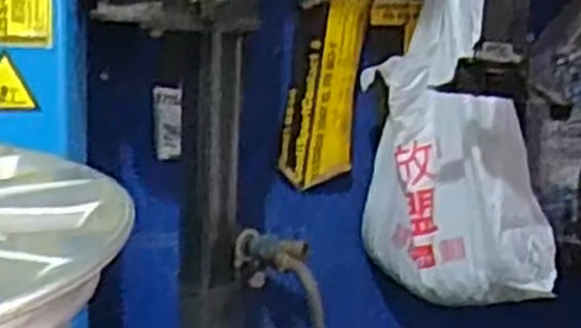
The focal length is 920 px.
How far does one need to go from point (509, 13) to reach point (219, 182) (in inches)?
14.57

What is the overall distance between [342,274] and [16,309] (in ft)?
2.79

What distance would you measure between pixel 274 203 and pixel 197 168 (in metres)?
0.17

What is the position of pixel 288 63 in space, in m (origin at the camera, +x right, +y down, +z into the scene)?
(-0.002, -0.123, 1.127)

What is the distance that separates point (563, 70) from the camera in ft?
3.42

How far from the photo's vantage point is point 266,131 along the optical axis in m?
1.15

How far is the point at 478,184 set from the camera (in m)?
0.98

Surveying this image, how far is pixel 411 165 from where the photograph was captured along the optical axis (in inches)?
42.13

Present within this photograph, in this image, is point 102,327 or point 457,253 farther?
point 102,327

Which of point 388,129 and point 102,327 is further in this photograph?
point 102,327

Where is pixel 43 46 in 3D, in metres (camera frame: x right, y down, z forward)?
(-0.251, -0.120, 0.953)

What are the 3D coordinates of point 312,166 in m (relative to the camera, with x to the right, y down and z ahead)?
(0.027, 0.003, 1.152)

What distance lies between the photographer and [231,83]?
39.92 inches

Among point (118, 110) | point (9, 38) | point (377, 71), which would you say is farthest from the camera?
point (118, 110)

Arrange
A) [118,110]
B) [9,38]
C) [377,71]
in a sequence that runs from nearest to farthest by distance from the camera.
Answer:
[9,38] < [377,71] < [118,110]

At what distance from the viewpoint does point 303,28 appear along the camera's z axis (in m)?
1.12

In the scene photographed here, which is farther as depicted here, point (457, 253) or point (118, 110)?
point (118, 110)

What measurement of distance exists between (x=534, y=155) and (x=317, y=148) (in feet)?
0.86

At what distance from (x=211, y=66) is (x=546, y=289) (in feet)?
1.41

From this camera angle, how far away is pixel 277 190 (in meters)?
1.17

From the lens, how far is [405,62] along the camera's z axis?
42.15 inches

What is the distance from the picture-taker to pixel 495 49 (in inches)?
34.03

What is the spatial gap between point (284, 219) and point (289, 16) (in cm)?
25.8
